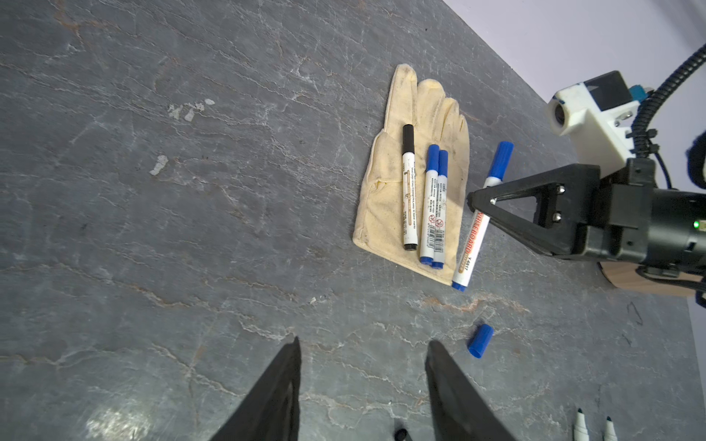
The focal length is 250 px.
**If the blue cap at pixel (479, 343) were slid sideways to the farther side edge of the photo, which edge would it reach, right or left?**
left

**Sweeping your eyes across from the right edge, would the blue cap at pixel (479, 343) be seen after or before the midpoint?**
before

